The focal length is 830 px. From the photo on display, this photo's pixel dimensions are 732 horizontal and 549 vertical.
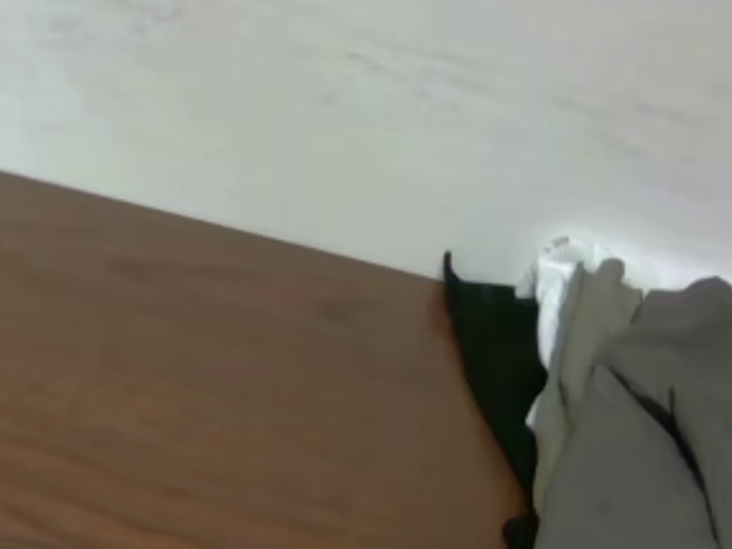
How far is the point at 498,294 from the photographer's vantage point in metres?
0.61

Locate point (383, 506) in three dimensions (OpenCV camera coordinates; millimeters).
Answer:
(7, 108, 387)

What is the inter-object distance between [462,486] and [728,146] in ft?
1.04

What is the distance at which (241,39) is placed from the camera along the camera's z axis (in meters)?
0.57

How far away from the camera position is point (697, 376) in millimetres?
490

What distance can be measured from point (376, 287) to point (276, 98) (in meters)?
0.15

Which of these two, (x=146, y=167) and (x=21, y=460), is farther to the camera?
(x=146, y=167)

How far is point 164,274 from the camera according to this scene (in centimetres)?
53.3

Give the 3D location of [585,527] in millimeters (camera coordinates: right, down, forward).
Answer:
(87, 102, 349)

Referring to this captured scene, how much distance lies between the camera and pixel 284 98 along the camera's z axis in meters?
0.58

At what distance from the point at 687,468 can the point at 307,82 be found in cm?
34.1

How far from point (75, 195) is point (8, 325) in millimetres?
197

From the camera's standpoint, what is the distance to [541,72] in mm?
577

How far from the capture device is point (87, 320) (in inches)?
17.98

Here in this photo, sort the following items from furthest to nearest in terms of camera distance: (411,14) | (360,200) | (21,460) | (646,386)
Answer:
1. (360,200)
2. (411,14)
3. (646,386)
4. (21,460)

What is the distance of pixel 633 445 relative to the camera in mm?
391

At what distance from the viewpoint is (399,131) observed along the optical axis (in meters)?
0.59

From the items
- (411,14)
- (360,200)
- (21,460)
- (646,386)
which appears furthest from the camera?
(360,200)

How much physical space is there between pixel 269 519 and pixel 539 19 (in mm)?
371

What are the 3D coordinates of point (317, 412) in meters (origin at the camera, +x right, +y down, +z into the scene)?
(-0.027, 0.073, 0.440)

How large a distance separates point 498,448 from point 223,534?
17.7 cm

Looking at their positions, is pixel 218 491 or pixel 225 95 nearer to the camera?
pixel 218 491

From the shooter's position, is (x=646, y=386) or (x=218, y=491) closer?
(x=218, y=491)
